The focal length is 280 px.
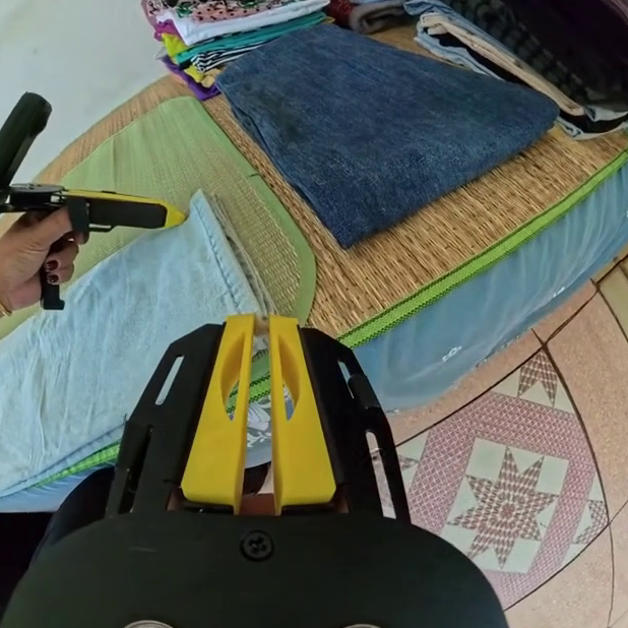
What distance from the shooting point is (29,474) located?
0.213 m

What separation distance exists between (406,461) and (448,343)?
1.997 feet

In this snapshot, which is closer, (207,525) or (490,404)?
(207,525)

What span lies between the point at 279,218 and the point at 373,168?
0.382 feet

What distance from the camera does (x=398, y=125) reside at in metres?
0.290

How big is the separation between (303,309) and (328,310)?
0.075 feet

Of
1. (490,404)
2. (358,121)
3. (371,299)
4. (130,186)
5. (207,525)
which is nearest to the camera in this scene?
(207,525)

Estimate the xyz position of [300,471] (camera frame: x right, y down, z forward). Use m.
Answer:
(-0.002, 0.038, 0.063)

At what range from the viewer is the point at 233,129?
432mm

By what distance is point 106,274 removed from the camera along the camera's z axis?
325mm

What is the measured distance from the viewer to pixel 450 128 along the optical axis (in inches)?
10.57

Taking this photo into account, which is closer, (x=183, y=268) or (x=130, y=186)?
(x=183, y=268)

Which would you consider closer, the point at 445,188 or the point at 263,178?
the point at 445,188

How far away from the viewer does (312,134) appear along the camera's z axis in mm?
316

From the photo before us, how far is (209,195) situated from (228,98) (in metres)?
0.208

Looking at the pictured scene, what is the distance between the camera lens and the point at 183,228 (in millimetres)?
326

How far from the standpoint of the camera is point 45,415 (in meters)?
0.252

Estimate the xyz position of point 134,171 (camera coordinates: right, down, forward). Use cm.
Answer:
(-34.1, -29.2, 44.5)

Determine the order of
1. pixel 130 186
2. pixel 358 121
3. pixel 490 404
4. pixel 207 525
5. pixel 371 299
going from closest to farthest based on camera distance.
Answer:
1. pixel 207 525
2. pixel 371 299
3. pixel 358 121
4. pixel 130 186
5. pixel 490 404

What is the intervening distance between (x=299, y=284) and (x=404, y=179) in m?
0.145

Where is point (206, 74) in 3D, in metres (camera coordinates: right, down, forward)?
(-0.207, -0.539, 0.471)

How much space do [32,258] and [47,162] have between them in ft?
3.348

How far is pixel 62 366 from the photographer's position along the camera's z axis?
0.919ft
